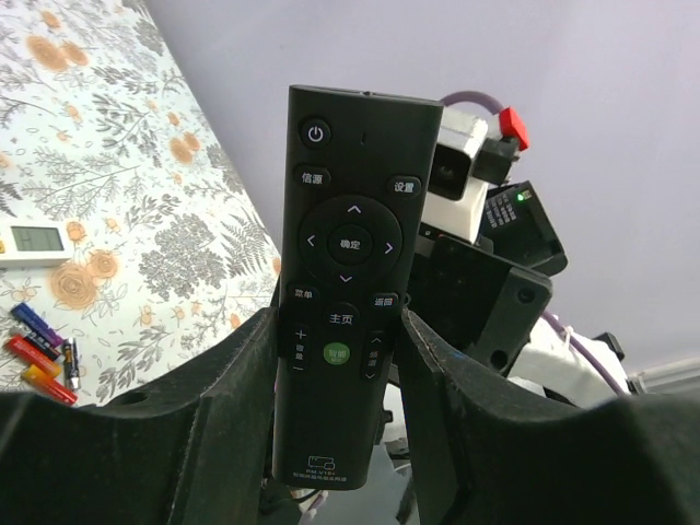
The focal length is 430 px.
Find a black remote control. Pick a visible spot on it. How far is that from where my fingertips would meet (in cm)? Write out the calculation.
Where the fingertips would meet: at (337, 318), depth ≈ 14.9 cm
Black remote control: at (361, 147), depth ≈ 11.2 cm
Forward = object depth − fingertip depth = 11.2 − 14.9 = -3.7 cm
Right of the fingertips ≈ 0.7 cm
Down from the fingertips ≈ -4.9 cm
Total distance = √(forward² + right² + down²) = √((-3.7)² + 0.7² + (-4.9)²) = 6.2 cm
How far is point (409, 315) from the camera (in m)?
0.14
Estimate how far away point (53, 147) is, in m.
0.41
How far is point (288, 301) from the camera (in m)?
0.13
